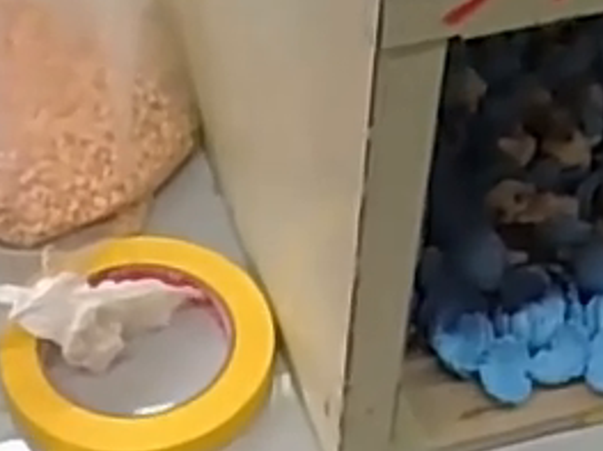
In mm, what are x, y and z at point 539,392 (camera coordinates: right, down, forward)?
(91, 64, 510)

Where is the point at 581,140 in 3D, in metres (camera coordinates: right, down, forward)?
(0.123, -0.038, 0.580)

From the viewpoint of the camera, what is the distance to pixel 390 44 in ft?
1.133

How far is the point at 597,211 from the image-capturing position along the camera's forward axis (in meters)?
0.564

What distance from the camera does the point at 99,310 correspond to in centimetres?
50.9

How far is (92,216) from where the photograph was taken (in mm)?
567

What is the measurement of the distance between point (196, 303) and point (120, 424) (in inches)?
2.89

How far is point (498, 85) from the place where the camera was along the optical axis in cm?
61.9

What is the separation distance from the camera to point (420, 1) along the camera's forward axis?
0.338 m

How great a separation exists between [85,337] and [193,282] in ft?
0.191

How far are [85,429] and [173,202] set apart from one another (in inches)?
5.56

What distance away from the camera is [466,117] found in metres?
0.601

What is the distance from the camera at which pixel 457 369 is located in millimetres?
514

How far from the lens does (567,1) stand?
0.356 meters

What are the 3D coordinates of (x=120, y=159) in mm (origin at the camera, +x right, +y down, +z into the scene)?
(-81, -30, 574)

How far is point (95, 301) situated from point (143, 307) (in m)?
0.029
